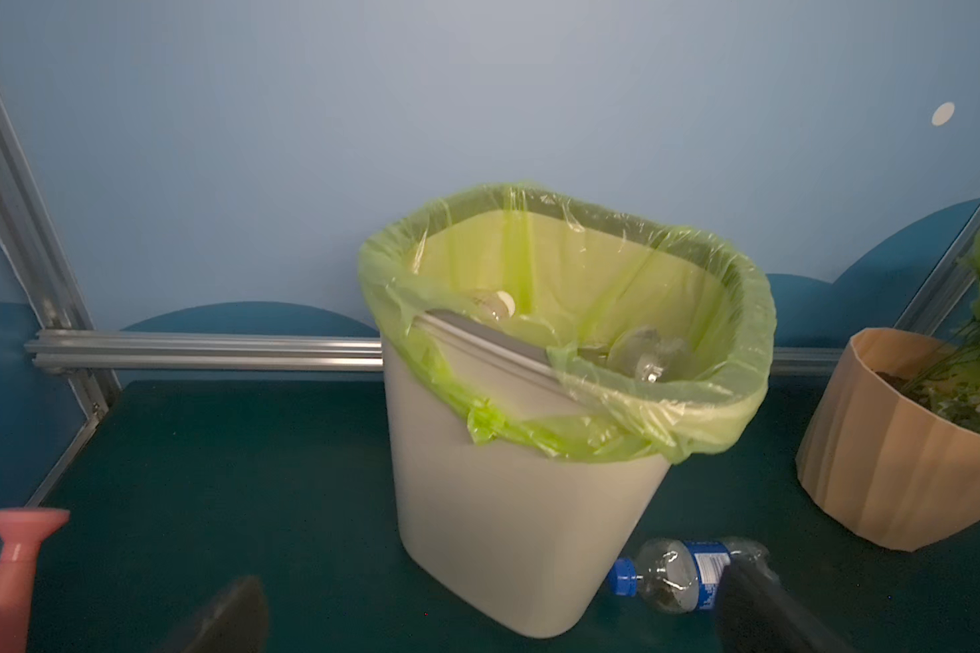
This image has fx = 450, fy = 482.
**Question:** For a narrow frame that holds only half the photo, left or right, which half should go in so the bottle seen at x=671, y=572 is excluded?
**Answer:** Left

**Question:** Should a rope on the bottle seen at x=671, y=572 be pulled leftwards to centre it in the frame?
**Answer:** Yes

